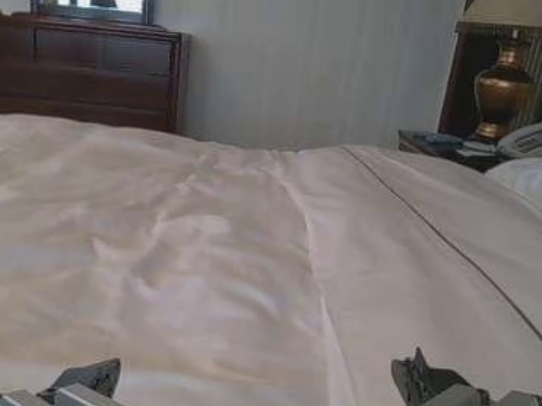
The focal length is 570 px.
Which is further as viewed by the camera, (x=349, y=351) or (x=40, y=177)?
(x=40, y=177)

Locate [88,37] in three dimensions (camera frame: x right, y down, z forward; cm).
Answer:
(-94.5, -85.6, 294.1)

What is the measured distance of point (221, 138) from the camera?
11.831 feet

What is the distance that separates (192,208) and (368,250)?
36.1 cm

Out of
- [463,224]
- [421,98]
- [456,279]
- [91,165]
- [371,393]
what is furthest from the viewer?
[421,98]

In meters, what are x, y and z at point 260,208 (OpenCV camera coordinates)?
(-0.019, 0.010, 1.007)

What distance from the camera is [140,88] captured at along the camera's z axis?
301.9cm

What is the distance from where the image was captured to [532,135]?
79.83 inches

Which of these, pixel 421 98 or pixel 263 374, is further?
pixel 421 98

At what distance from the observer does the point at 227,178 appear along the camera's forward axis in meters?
1.237

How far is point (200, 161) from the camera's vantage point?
1376mm

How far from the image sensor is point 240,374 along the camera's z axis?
1.641 ft

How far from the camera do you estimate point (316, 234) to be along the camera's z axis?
82.8 centimetres

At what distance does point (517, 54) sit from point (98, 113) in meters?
2.012

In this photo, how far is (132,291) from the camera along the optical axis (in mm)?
636

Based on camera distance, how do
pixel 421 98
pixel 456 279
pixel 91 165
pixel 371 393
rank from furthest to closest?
pixel 421 98 → pixel 91 165 → pixel 456 279 → pixel 371 393

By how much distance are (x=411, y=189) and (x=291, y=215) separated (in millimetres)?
238

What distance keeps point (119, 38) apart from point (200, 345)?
269.8 centimetres

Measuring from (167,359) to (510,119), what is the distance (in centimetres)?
212.1

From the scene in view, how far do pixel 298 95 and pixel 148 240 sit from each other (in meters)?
2.887

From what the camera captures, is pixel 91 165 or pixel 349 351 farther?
pixel 91 165

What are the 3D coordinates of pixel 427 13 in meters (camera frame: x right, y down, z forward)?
(0.906, -1.101, 3.472)

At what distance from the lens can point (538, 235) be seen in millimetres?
805
